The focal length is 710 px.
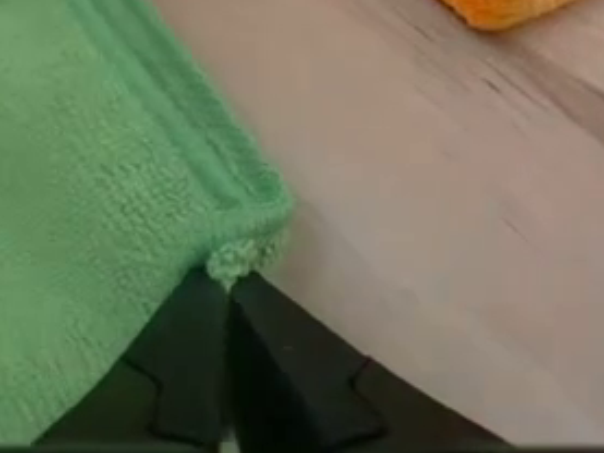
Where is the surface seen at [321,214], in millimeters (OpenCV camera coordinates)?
(3, -3, 146)

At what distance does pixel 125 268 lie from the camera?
140mm

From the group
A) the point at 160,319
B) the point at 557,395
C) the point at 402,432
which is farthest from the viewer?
the point at 557,395

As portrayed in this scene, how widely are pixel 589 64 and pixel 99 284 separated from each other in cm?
10.5

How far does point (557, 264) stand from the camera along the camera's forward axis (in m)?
0.141

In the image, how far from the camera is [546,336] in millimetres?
139

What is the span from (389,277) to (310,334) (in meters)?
0.060

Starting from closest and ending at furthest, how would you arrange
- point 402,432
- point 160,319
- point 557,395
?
point 402,432 → point 160,319 → point 557,395

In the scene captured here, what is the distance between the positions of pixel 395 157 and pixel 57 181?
0.070 m

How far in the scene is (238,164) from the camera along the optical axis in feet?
0.463

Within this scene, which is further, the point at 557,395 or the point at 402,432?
the point at 557,395

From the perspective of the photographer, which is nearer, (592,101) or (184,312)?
(184,312)

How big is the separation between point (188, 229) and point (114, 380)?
7.0 cm

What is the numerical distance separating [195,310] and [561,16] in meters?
0.101

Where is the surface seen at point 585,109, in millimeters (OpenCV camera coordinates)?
(52, -22, 145)

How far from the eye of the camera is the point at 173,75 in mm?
144

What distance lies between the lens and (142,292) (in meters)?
0.140

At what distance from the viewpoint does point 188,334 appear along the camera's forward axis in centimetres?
8.2

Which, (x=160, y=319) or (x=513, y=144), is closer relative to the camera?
(x=160, y=319)

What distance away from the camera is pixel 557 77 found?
0.146 m

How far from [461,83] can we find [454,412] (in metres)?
0.092

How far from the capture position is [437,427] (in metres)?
0.066

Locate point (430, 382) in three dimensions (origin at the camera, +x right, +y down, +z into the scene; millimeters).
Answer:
(23, 28, 139)
